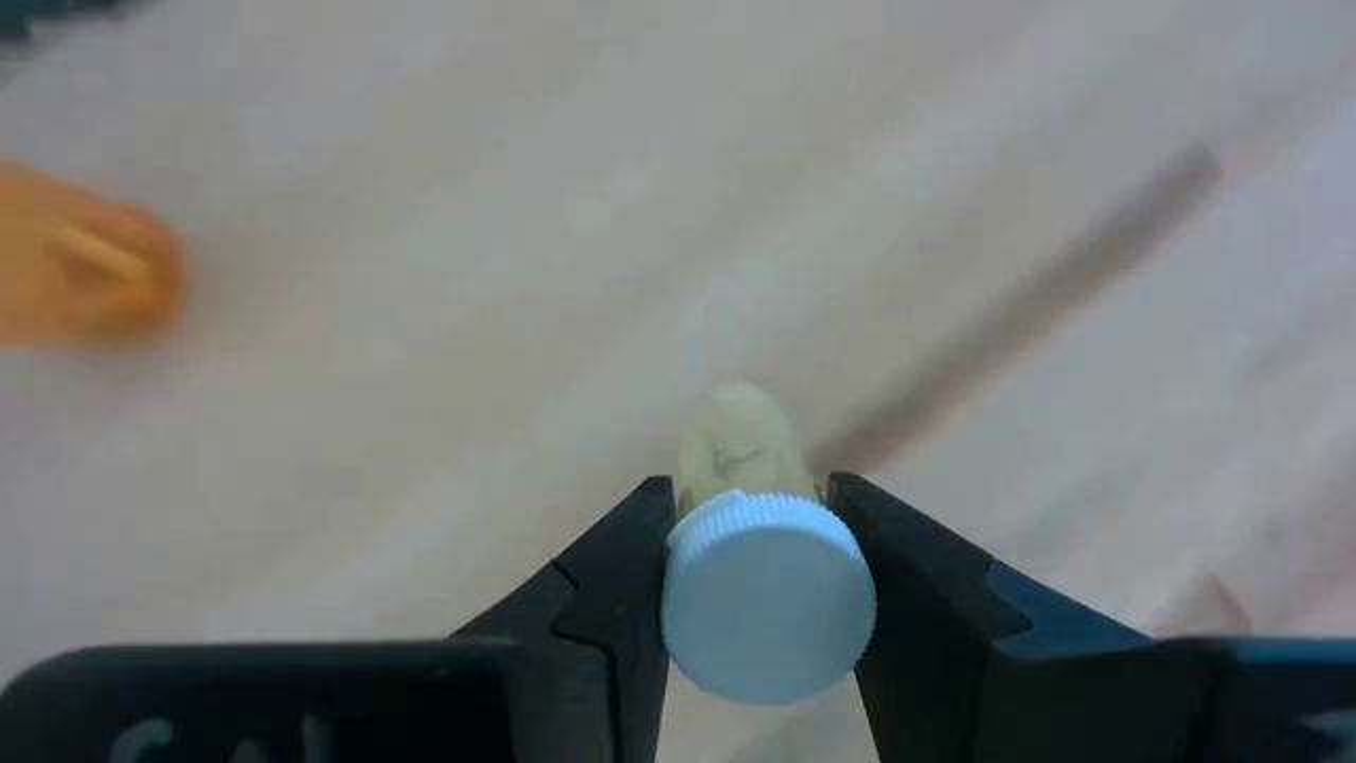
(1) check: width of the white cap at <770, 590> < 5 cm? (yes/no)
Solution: yes
